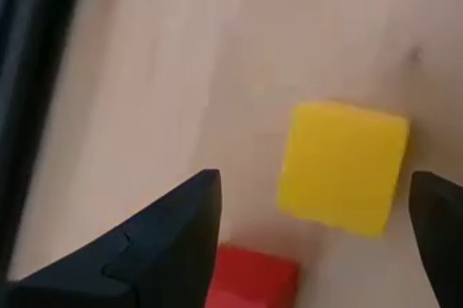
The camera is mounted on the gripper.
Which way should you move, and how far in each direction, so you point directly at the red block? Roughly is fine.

2 cm left and 4 cm down, then it's aligned.

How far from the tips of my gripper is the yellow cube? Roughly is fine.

Around 1 cm, I'd say.

